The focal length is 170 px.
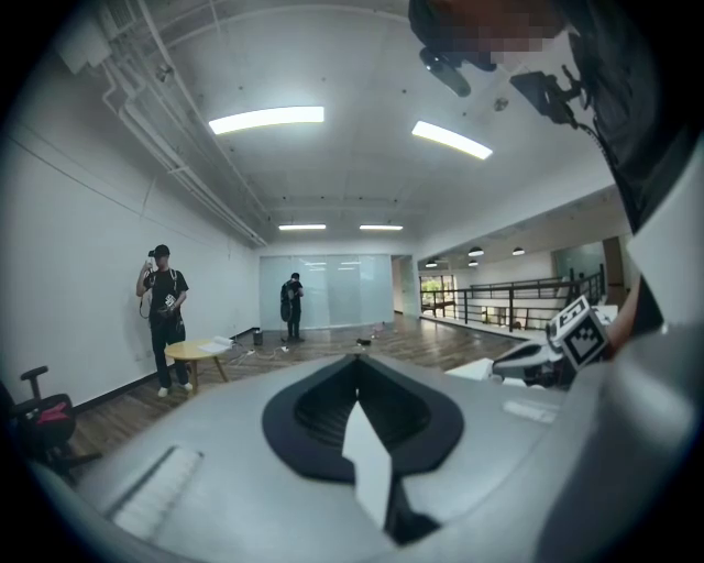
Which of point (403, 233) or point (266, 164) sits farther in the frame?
point (403, 233)

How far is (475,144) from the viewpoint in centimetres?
138.8

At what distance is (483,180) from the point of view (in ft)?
8.638

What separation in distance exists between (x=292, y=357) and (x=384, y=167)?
4.012 metres

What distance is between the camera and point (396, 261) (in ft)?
20.292

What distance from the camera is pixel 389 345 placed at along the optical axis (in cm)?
302.2

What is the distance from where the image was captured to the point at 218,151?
1871 millimetres

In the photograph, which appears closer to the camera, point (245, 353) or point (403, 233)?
point (245, 353)

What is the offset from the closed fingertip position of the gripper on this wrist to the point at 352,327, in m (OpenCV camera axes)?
(-0.065, 1.372, 4.691)

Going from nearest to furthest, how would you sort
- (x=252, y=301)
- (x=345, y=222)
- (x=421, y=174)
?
(x=421, y=174)
(x=252, y=301)
(x=345, y=222)

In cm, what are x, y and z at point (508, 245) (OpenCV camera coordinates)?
(409.1, -88.1, 346.5)

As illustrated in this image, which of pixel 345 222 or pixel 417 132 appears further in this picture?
pixel 345 222

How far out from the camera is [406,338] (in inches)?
133.29

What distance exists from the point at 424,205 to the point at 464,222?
1.565m

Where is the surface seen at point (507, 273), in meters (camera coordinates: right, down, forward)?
(4.030, -0.148, 3.495)

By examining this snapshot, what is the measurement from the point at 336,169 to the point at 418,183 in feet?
6.455

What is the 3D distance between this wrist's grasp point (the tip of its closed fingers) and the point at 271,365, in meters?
2.764

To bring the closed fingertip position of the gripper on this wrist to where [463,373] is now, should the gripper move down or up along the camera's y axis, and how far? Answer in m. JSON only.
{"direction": "down", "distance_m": 0.344}

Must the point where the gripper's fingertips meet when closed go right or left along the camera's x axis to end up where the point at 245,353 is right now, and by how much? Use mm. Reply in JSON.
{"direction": "left", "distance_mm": 1980}

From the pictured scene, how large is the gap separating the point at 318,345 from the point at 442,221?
4366 millimetres

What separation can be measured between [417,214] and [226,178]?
5207 mm

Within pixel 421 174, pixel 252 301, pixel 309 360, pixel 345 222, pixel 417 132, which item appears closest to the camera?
pixel 417 132

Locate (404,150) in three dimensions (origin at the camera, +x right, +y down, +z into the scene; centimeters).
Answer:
(91.0, -236.4, 255.0)

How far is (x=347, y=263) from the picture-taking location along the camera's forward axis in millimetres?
5085

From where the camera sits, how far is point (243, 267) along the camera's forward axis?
3.931 meters

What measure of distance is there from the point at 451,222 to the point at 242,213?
17.201ft

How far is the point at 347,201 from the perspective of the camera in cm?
419.5
